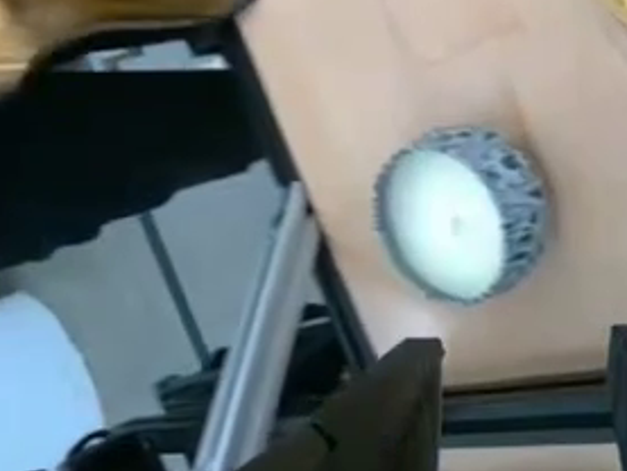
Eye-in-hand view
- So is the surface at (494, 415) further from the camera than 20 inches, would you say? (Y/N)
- N
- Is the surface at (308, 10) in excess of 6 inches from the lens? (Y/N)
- Y
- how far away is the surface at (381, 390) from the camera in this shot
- 3.2 inches
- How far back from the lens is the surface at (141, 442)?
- 20.4 inches
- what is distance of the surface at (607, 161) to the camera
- 9.3 inches
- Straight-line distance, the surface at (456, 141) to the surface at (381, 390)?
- 7.1 inches
